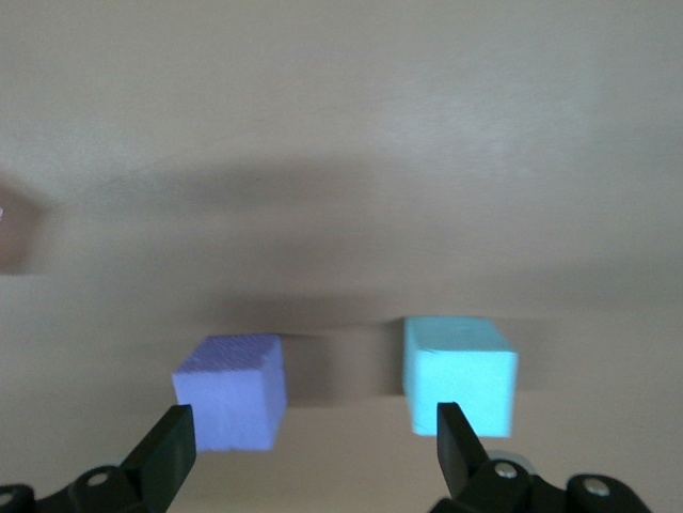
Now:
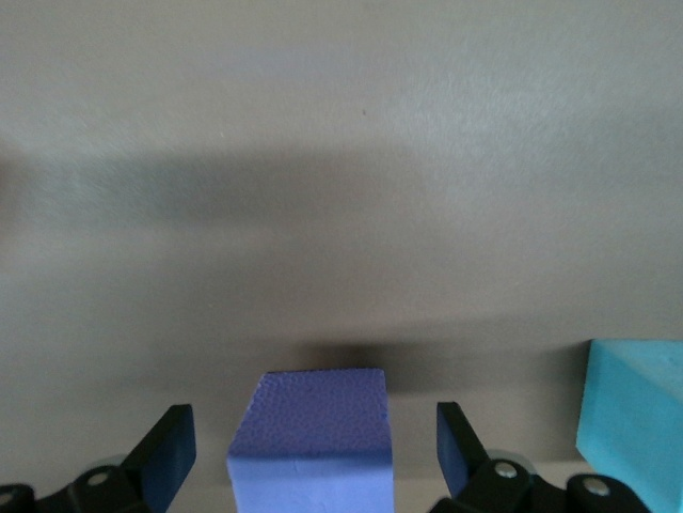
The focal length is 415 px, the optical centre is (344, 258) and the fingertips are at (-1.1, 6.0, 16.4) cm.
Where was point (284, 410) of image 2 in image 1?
[209, 352]
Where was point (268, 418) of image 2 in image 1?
[199, 355]
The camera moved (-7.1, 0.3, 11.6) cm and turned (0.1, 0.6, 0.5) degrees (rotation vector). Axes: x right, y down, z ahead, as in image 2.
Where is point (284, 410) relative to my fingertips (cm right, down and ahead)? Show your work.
In image 1: (209, 352)
Lens distortion: small
Corrected for the turn = (209, 352) rotated by (-0.1, -0.6, -0.5) degrees = (205, 354)
Shift in x = 205 - 284 = -79 px
Pixels from centre = 205 - 344 = -139 px
Depth = (focal length * move right - pixels from centre * move ahead) / shift = (415 * (-7.1) - (-139) * 11.6) / (-79) = (-2946.5 - (-1612.4)) / (-79) = -1334.1 / (-79) = 16.9 cm
Right of the camera = (x - centre x) * depth / focal length = (284 - 344) * 16.9 / 415 = -2.4 cm
Down from the camera = (y - centre y) * depth / focal length = (410 - 258) * 16.9 / 415 = 6.2 cm
From the fingertips = (right, down, depth) - fingertips = (-2.4, 6.2, 16.9) - (-1.1, 6.0, 16.4) = (-1.3, 0.2, 0.5) cm
Would closing now pinch that exact spot? maybe
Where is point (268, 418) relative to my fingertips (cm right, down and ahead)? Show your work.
In image 1: (199, 355)
Lens distortion: small
Corrected for the turn = (199, 355) rotated by (-0.1, -0.6, -0.5) degrees = (195, 357)
Shift in x = 195 - 268 = -73 px
Pixels from centre = 195 - 344 = -149 px
Depth = (focal length * move right - pixels from centre * move ahead) / shift = (415 * (-7.1) - (-149) * 11.6) / (-73) = (-2946.5 - (-1728.4)) / (-73) = -1218.1 / (-73) = 16.7 cm
Right of the camera = (x - centre x) * depth / focal length = (268 - 344) * 16.7 / 415 = -3.1 cm
Down from the camera = (y - centre y) * depth / focal length = (418 - 258) * 16.7 / 415 = 6.4 cm
From the fingertips = (right, down, depth) - fingertips = (-3.1, 6.4, 16.7) - (-1.1, 6.0, 16.4) = (-2.0, 0.4, 0.3) cm
Would closing now pinch that exact spot? yes
